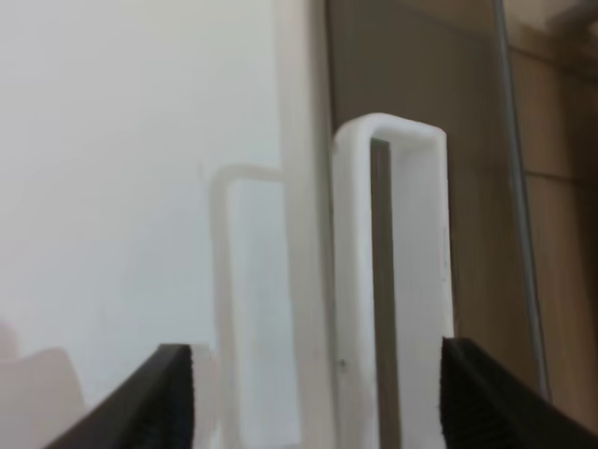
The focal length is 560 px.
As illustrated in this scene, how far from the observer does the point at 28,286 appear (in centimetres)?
15.4

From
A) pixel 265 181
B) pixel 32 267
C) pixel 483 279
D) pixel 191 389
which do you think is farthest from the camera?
pixel 483 279

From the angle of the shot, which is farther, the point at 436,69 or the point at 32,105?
the point at 436,69

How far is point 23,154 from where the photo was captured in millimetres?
159

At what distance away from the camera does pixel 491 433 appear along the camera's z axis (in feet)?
0.301

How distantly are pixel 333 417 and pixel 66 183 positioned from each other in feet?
0.395

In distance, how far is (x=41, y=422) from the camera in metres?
0.151

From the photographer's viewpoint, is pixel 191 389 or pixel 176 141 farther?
pixel 176 141

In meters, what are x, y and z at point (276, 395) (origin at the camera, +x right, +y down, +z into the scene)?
(-0.007, 0.057, 0.193)

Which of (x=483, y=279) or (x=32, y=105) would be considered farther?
(x=483, y=279)

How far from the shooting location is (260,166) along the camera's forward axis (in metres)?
0.206

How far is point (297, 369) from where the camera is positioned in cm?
20.0

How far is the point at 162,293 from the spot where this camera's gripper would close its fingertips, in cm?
7.4

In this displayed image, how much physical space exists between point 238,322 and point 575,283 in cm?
20.5

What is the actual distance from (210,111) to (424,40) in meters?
0.127

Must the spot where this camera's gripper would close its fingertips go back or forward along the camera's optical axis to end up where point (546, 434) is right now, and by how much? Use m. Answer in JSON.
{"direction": "back", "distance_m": 0.039}

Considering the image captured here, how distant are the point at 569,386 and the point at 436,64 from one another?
6.84 inches

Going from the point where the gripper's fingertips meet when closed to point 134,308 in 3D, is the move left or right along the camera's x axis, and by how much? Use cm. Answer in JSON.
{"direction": "left", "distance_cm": 5.4}

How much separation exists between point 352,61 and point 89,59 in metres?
0.111

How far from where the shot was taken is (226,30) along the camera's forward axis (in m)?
0.206

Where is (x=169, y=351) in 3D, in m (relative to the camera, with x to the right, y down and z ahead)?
(-0.025, 0.024, 0.111)

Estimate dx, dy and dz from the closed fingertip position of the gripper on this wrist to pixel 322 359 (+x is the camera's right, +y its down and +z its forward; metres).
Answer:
(0.005, 0.017, 0.087)

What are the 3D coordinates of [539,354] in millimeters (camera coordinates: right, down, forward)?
(120, 62, 280)

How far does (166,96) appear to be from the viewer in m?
0.188

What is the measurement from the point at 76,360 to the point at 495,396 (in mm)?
116

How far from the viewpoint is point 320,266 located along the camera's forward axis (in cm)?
21.3

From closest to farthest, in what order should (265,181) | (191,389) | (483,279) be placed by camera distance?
(191,389) → (265,181) → (483,279)
